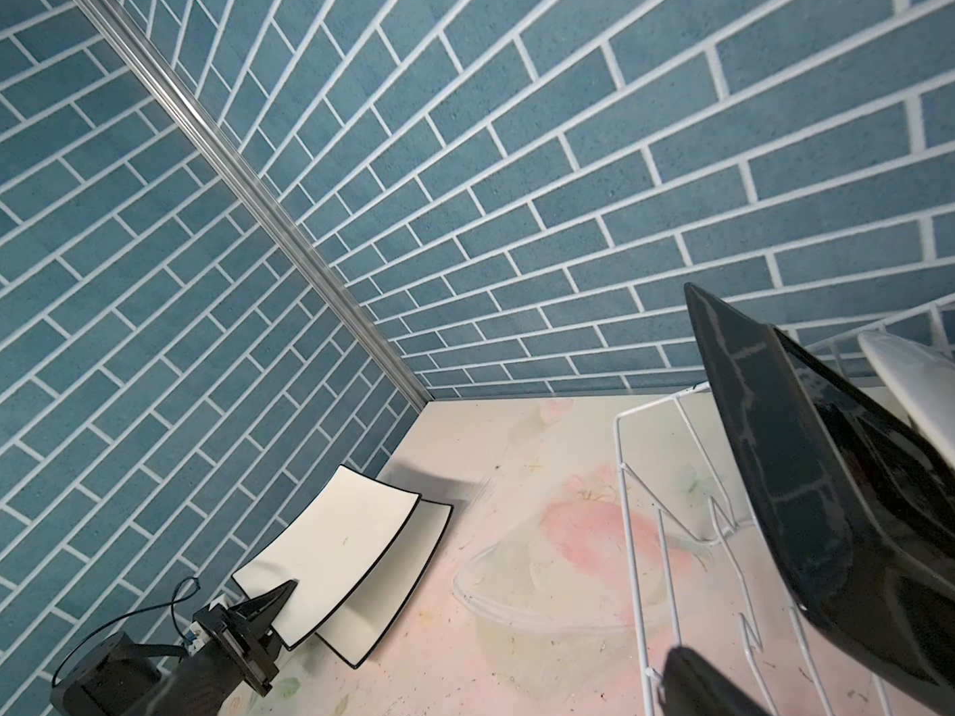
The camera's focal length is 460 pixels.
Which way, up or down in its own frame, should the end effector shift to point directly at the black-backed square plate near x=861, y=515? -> down
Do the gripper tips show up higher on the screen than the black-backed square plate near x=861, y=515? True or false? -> false
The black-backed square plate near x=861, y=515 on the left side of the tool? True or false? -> false
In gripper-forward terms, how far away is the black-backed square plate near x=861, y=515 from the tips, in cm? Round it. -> 7
